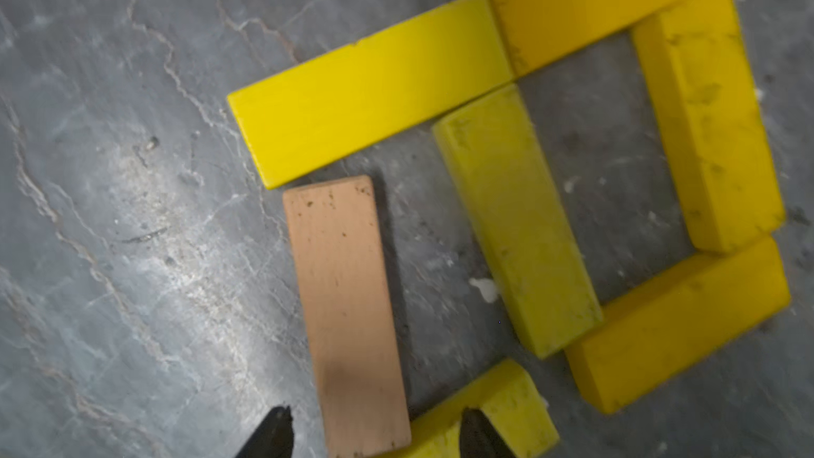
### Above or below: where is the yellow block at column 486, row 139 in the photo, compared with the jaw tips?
above

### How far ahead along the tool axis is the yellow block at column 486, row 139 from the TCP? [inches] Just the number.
2.1

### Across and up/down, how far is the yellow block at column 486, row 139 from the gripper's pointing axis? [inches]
1.3 to the right / 2.3 up

